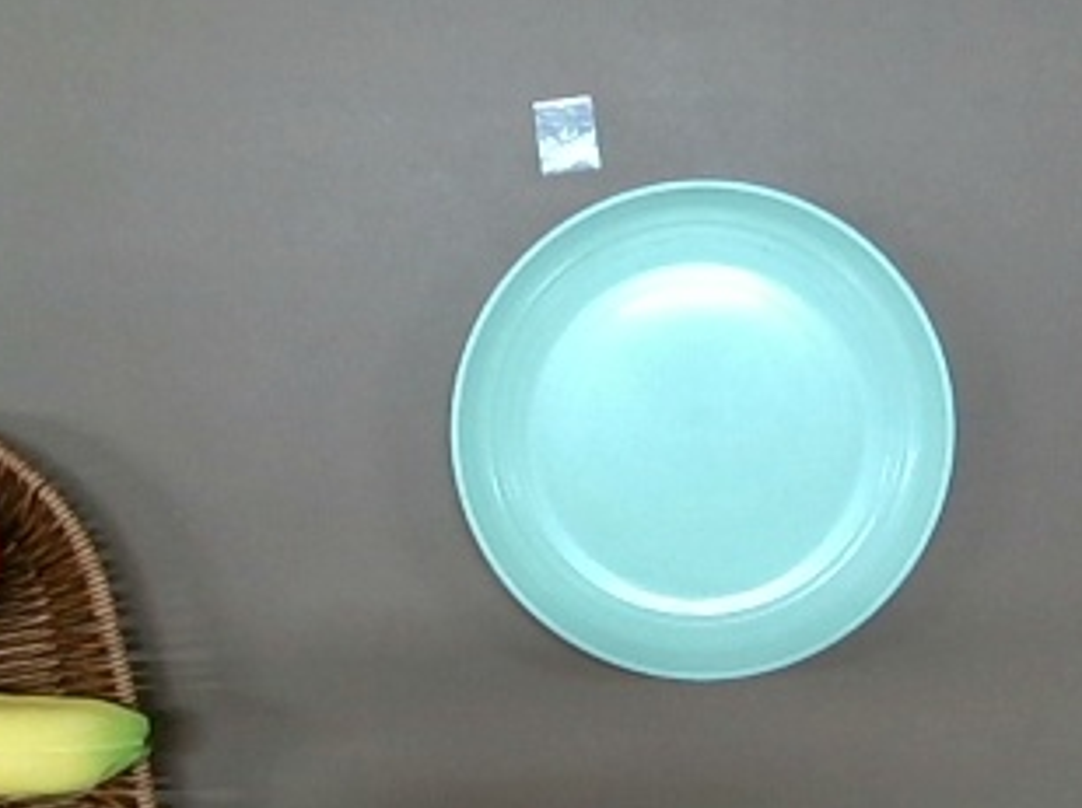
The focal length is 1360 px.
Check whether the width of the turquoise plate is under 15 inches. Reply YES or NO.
YES

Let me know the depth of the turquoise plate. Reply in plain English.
In this image, the depth of the turquoise plate is roughly 21.6 inches.

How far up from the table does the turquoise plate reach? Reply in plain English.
The turquoise plate rises 0.8 inches from the table.

